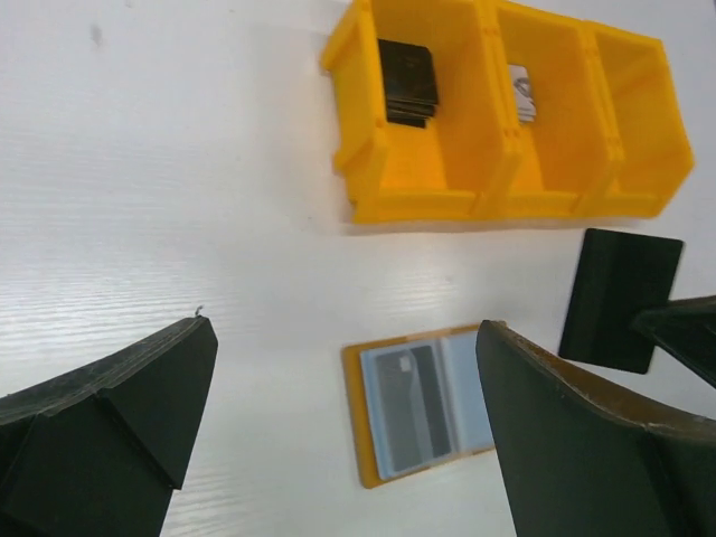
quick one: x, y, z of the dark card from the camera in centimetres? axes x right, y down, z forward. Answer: 4.2, -16.8, 42.1
